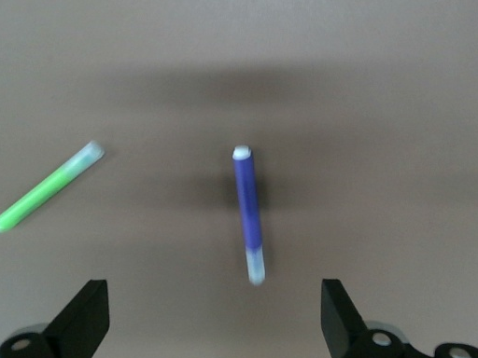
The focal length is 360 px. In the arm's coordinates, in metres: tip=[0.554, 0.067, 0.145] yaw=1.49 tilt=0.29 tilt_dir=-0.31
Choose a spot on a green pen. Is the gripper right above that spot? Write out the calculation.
Green pen: pixel (91, 154)
Going straight down, the gripper lands at: (236, 162)
Offset right in the picture ~ -0.127 m
Offset up in the picture ~ 0.005 m
Picture right, in the arm's axes = (cos(yaw), sin(yaw)) = (cos(1.49), sin(1.49)) = (0.081, 0.997)
Picture up, in the arm's axes = (-sin(yaw), cos(yaw)) = (-0.997, 0.081)
Move = offset right * picture right + offset up * picture up = -0.127 * (0.081, 0.997) + 0.005 * (-0.997, 0.081) = (-0.015, -0.126) m
Goal = tip + move = (0.554, 0.067) + (-0.015, -0.126) = (0.539, -0.059) m
Length of the move = sqrt((-0.015)**2 + (-0.126)**2) = 0.127 m
Lined up (within 0.02 m)? 0.127 >= 0.02, so no
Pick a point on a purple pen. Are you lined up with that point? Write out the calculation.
Purple pen: pixel (242, 152)
Going straight down, the gripper lands at: (236, 162)
Offset right in the picture ~ 0.004 m
Offset up in the picture ~ 0.008 m
Picture right, in the arm's axes = (cos(yaw), sin(yaw)) = (cos(1.49), sin(1.49)) = (0.081, 0.997)
Picture up, in the arm's axes = (-sin(yaw), cos(yaw)) = (-0.997, 0.081)
Move = offset right * picture right + offset up * picture up = 0.004 * (0.081, 0.997) + 0.008 * (-0.997, 0.081) = (-0.008, 0.005) m
Goal = tip + move = (0.554, 0.067) + (-0.008, 0.005) = (0.546, 0.072) m
Length of the move = sqrt((-0.008)**2 + 0.005**2) = 0.009 m
Lined up (within 0.02 m)? 0.009 < 0.02, so yes
